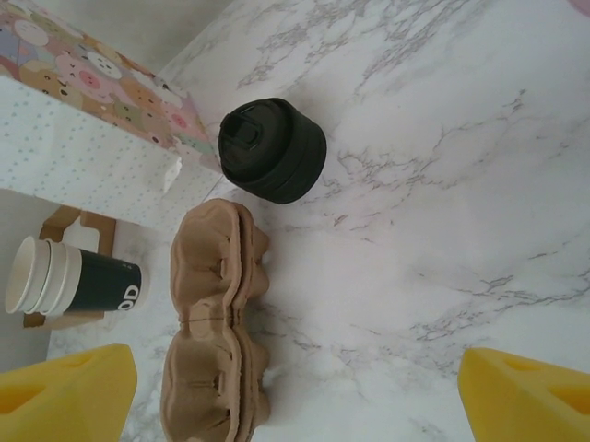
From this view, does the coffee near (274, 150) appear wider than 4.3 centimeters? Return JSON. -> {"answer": true}
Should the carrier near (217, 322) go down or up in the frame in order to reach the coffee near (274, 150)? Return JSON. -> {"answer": "up"}
